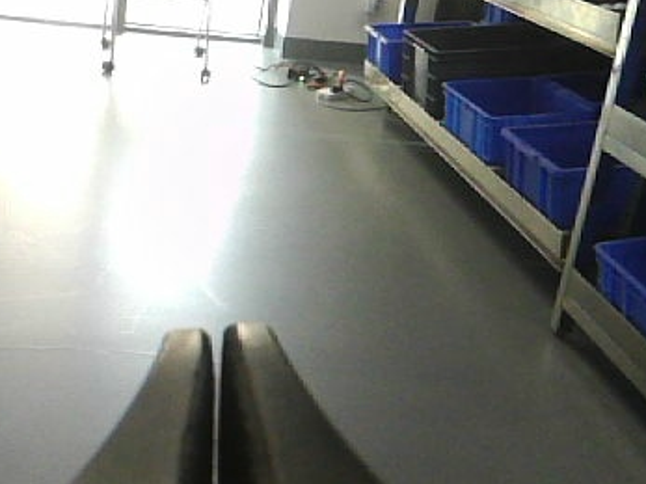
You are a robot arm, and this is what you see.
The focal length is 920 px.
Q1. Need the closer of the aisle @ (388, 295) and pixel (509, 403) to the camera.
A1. Pixel (509, 403).

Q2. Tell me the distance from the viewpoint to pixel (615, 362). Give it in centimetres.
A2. Roughly 206.5 centimetres.

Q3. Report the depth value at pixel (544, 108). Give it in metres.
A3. Roughly 3.080 metres.

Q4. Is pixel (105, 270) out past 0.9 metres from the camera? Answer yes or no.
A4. Yes.

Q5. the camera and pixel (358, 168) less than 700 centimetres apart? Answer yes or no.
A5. Yes.

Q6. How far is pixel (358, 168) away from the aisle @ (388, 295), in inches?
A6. Roughly 37.4 inches.

